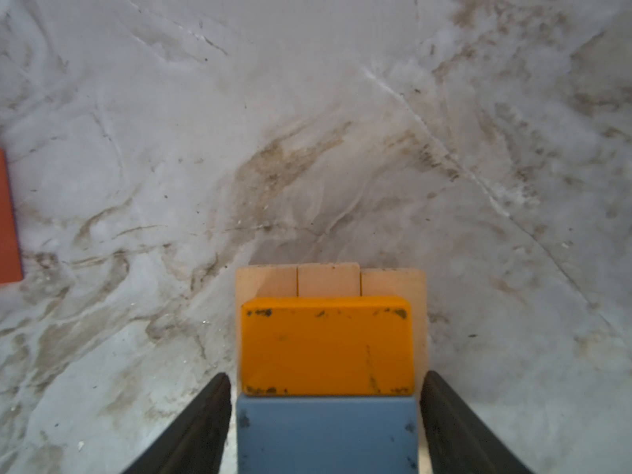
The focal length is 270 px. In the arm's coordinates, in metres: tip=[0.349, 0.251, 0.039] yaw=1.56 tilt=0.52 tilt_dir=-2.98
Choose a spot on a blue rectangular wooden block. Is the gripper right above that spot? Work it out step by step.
Blue rectangular wooden block: at (327, 435)
Going straight down, the gripper lands at: (323, 387)
Offset right in the image ~ 0.001 m
Offset up in the image ~ -0.011 m
Image right, in the arm's axes = (cos(yaw), sin(yaw)) = (cos(1.56), sin(1.56)) = (0.011, 1.000)
Image up, in the arm's axes = (-sin(yaw), cos(yaw)) = (-1.000, 0.011)
Move = offset right * image right + offset up * image up = 0.001 * (0.011, 1.000) + (-0.011) * (-1.000, 0.011) = (0.011, 0.001) m
New position = tip + move = (0.349, 0.251) + (0.011, 0.001) = (0.360, 0.252) m
Length of the move = sqrt(0.011**2 + 0.001**2) = 0.011 m
Lined up (within 0.02 m)? 0.011 < 0.02, so yes
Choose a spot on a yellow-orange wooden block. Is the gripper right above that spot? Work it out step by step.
Yellow-orange wooden block: at (325, 344)
Going straight down, the gripper lands at: (323, 387)
Offset right in the image ~ 0.001 m
Offset up in the image ~ 0.016 m
Image right, in the arm's axes = (cos(yaw), sin(yaw)) = (cos(1.56), sin(1.56)) = (0.011, 1.000)
Image up, in the arm's axes = (-sin(yaw), cos(yaw)) = (-1.000, 0.011)
Move = offset right * image right + offset up * image up = 0.001 * (0.011, 1.000) + 0.016 * (-1.000, 0.011) = (-0.016, 0.001) m
New position = tip + move = (0.349, 0.251) + (-0.016, 0.001) = (0.333, 0.252) m
Length of the move = sqrt((-0.016)**2 + 0.001**2) = 0.016 m
Lined up (within 0.02 m)? 0.016 < 0.02, so yes
